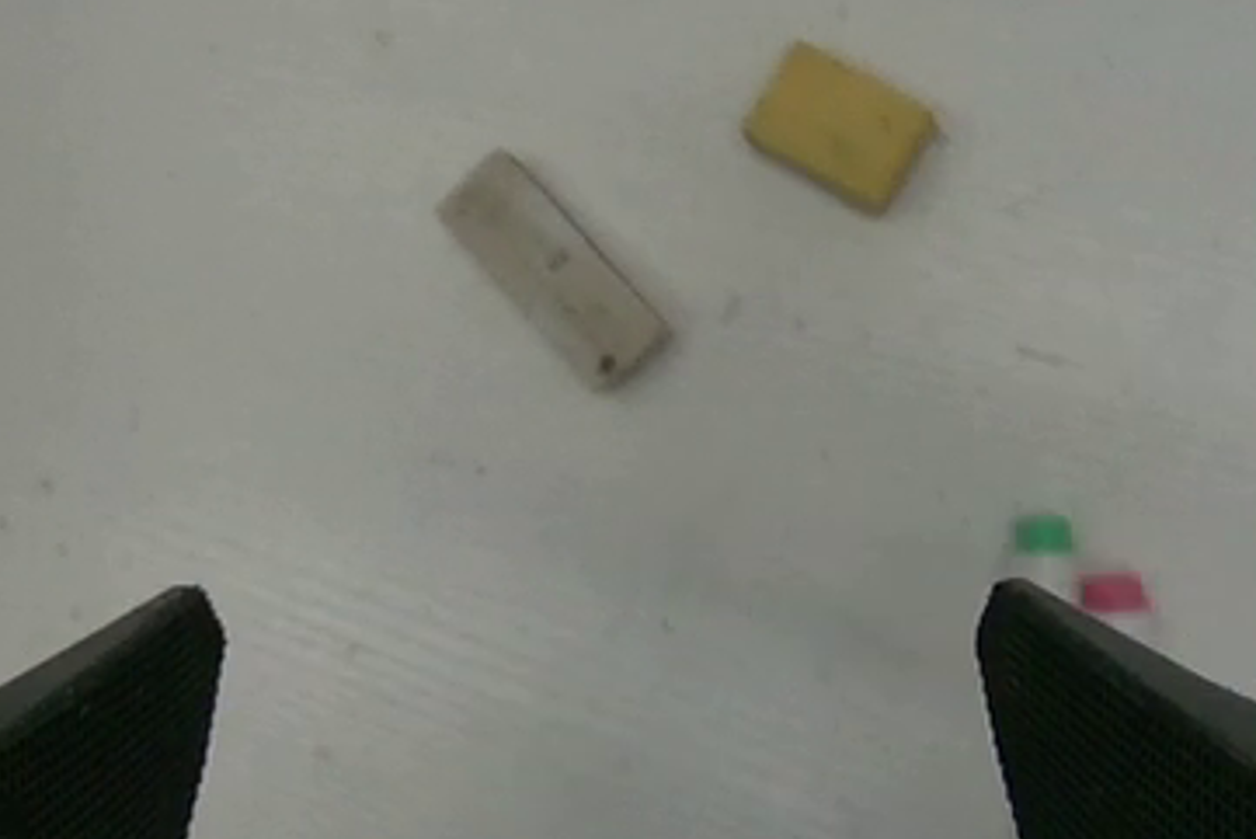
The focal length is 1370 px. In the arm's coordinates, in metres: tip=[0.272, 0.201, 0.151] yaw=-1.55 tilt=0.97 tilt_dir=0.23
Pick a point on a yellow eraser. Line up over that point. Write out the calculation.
Yellow eraser: at (836, 123)
Where the gripper would land: (798, 554)
Gap right in the image: about 0.011 m
Gap up in the image: about 0.085 m
Image right, in the arm's axes = (cos(yaw), sin(yaw)) = (cos(-1.55), sin(-1.55)) = (0.021, -1.000)
Image up, in the arm's axes = (-sin(yaw), cos(yaw)) = (1.000, 0.021)
Move = gap right * image right + gap up * image up = 0.011 * (0.021, -1.000) + 0.085 * (1.000, 0.021) = (0.085, -0.009) m
Target = tip + move = (0.272, 0.201) + (0.085, -0.009) = (0.357, 0.192) m
Length of the move = sqrt(0.085^2 + (-0.009)^2) = 0.085 m
Lined up before the move (within 0.02 m)? 0.085 >= 0.02, so no
